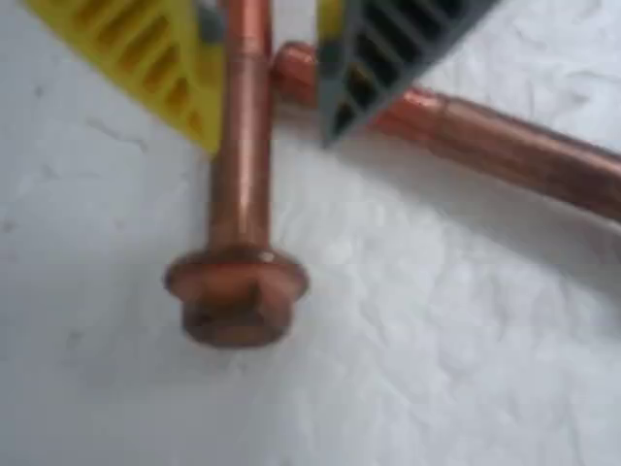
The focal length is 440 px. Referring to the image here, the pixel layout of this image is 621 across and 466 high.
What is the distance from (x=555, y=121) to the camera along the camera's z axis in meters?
0.169

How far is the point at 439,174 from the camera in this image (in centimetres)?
17.2

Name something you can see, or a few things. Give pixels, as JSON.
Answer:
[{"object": "copper bolt", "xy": [241, 193]}]

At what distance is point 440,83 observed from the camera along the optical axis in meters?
0.170

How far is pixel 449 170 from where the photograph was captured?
172 mm
